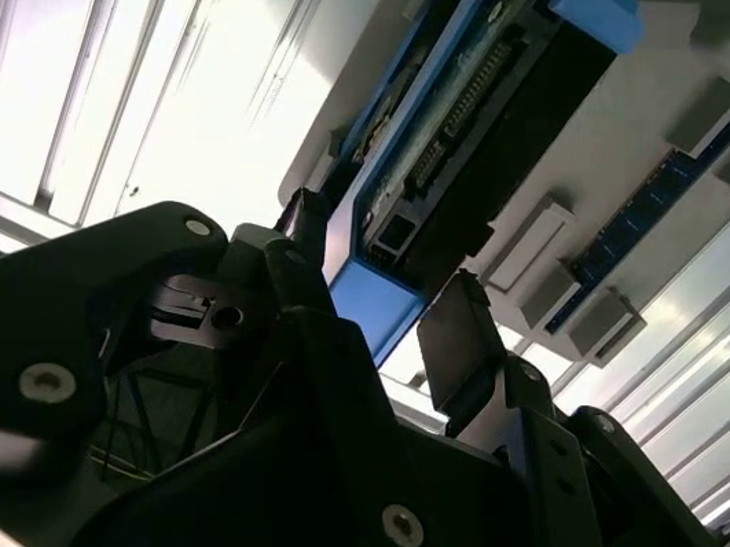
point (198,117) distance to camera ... 269 millimetres
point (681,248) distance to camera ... 297 millimetres
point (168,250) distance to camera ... 93 millimetres
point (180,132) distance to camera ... 273 millimetres
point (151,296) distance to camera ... 95 millimetres
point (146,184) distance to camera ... 286 millimetres
